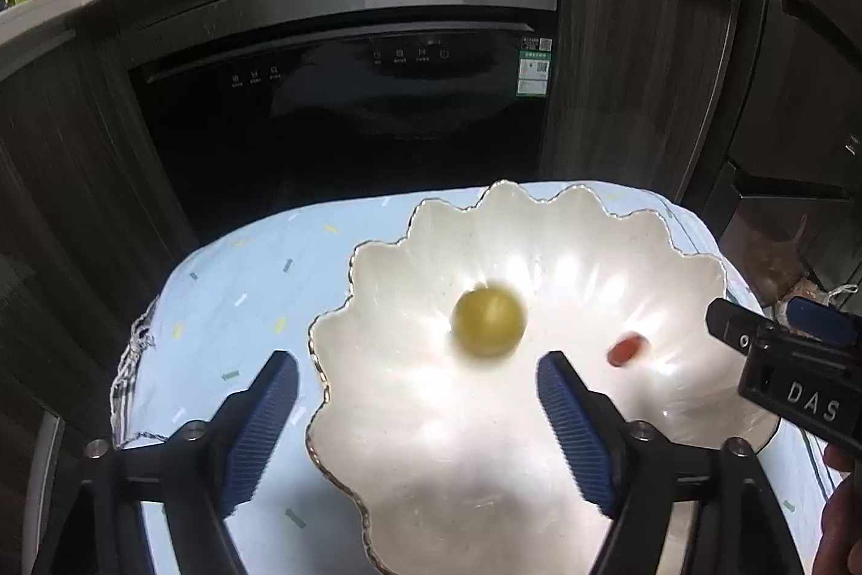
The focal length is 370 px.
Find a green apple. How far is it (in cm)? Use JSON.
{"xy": [489, 322], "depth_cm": 22.2}
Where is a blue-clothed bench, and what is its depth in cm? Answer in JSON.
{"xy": [239, 280], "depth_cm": 30.7}
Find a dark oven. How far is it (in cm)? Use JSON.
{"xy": [350, 99], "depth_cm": 45.3}
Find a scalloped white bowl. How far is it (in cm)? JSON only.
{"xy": [690, 269], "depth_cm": 22.3}
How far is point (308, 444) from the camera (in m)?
0.145
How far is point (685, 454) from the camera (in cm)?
5.9
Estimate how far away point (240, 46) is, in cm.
37.8
